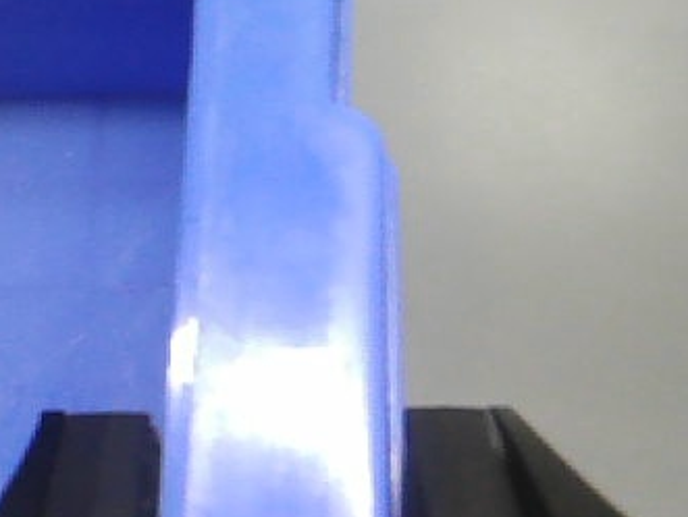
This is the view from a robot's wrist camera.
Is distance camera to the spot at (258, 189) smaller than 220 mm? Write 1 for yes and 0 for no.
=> 1
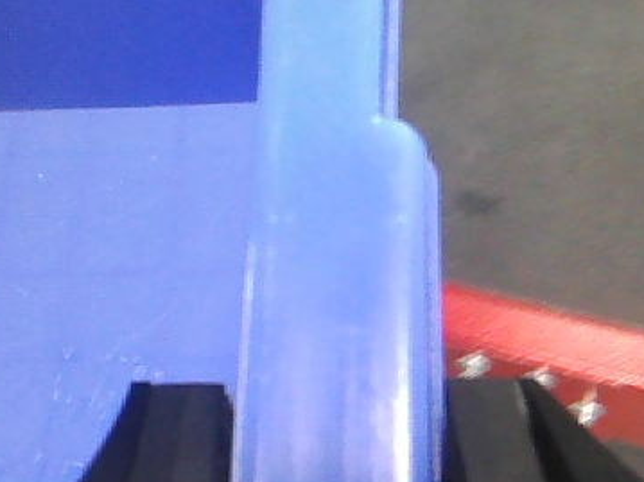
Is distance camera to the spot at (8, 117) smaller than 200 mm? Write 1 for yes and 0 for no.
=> 0
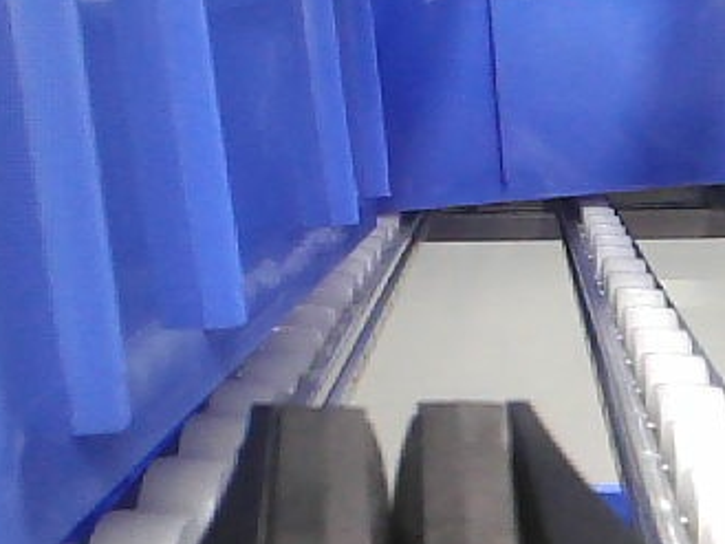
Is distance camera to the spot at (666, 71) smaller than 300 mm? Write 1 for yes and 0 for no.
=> 0
